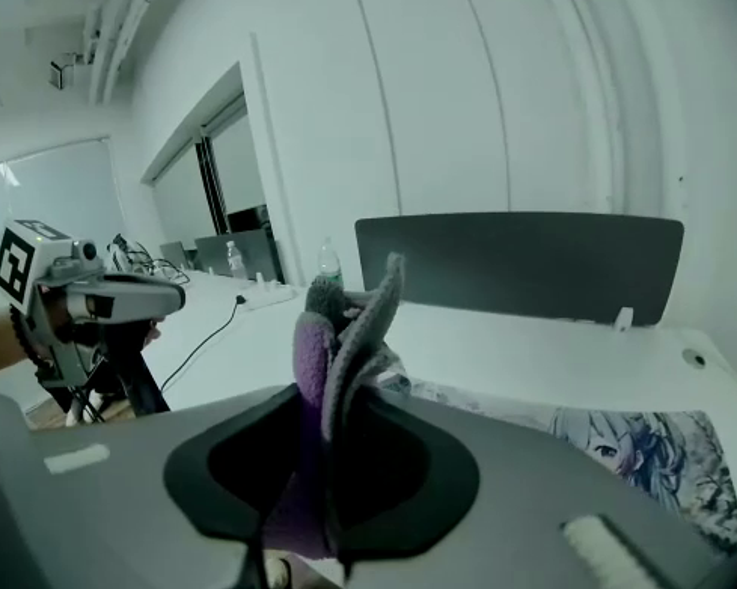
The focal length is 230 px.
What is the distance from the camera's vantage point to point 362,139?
0.60 meters

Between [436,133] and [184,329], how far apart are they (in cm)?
101.4

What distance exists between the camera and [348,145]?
630mm

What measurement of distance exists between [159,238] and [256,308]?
2.28m

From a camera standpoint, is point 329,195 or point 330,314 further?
point 329,195

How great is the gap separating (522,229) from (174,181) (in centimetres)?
240.4

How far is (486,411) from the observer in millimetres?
336

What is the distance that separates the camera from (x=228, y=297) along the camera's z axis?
2.877 ft

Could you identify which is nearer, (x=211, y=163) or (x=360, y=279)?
(x=360, y=279)

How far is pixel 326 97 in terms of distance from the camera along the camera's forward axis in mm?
574

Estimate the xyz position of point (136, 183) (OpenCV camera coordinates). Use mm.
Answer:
(-2444, -1168, 1497)

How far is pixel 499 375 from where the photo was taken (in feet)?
1.30

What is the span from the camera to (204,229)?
147.2 centimetres

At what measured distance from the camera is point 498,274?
1.676 ft

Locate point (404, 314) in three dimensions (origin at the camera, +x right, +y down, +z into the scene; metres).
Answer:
(0.099, 0.054, 0.631)

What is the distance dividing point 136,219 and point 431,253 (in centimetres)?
287.6

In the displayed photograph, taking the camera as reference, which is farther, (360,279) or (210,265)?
(210,265)
